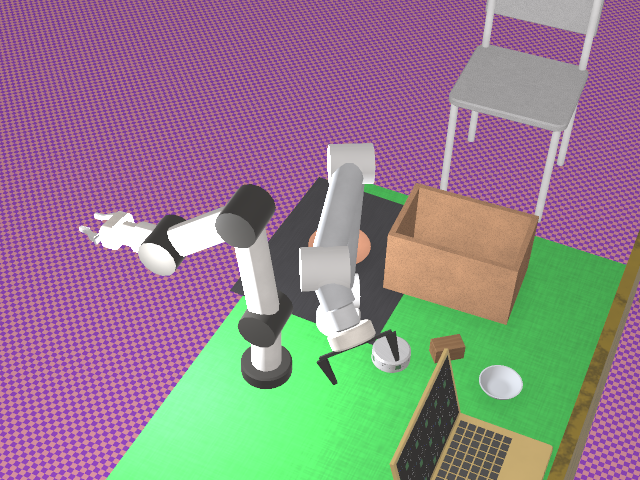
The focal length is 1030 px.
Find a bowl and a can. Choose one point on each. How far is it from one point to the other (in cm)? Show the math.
Bowl: at (500, 382), depth ≈ 222.5 cm
Can: at (386, 358), depth ≈ 222.6 cm
Offset across the image ≈ 25.2 cm
Depth offset = 222.6 - 222.5 = 0.1 cm
Straight-line distance = √(offset across the image² + depth offset²) = √(25.2² + 0.1²) = 25.2 cm
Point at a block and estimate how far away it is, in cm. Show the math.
Pixel: (450, 343)
Edges: (429, 351), (464, 345)
Apparent span = √((464 - 429)² + (351 - 345)²) = 36 px
Physical span ≈ 7.6 cm
Depth = focal length · physical span / apparent span = 1030 · 7.6 / 36 = 217.4 cm
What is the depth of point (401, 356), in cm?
223.2
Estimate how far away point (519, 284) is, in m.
2.384
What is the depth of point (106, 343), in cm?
344.1
